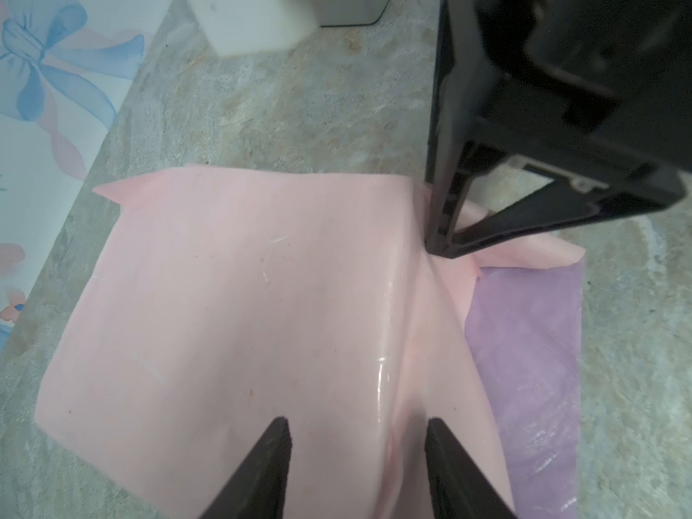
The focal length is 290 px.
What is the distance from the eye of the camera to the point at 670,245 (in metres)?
0.131

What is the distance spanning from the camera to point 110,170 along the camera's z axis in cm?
34.6

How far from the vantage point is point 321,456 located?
102mm

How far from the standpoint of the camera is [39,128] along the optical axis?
350mm

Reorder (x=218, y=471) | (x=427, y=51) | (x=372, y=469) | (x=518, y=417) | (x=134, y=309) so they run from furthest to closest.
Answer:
1. (x=427, y=51)
2. (x=134, y=309)
3. (x=518, y=417)
4. (x=218, y=471)
5. (x=372, y=469)

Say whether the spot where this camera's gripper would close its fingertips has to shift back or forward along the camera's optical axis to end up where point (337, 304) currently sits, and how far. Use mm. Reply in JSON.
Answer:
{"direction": "forward", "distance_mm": 23}

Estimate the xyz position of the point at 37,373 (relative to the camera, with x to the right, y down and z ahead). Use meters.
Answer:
(-0.318, 0.110, 0.315)

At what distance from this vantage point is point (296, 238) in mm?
135

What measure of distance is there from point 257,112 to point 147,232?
0.149 metres

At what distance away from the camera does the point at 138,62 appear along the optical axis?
40.2 centimetres

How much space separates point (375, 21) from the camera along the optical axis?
23.7 cm

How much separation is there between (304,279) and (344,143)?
0.433 feet

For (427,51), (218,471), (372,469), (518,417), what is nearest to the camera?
(372,469)

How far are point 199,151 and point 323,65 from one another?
139 mm

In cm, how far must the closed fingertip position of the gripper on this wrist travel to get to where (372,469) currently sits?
1.3

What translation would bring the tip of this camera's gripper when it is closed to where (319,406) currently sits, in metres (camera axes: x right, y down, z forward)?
(-0.014, -0.002, 0.014)

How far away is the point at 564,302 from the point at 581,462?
6.9cm

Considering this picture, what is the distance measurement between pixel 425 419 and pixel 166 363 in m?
0.122

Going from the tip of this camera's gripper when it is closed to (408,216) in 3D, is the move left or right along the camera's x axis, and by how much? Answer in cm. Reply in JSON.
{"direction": "right", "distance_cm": 2.1}

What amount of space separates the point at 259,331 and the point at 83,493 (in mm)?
265

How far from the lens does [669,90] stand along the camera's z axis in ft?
0.129

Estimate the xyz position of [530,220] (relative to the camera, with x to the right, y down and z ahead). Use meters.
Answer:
(0.066, -0.013, 0.101)

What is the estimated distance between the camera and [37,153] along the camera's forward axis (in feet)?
1.163

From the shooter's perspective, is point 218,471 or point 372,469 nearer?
point 372,469

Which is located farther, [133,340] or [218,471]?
[133,340]

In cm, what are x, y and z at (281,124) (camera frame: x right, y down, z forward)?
(-5.4, -10.7, 25.3)

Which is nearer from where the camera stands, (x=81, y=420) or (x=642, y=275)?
(x=642, y=275)
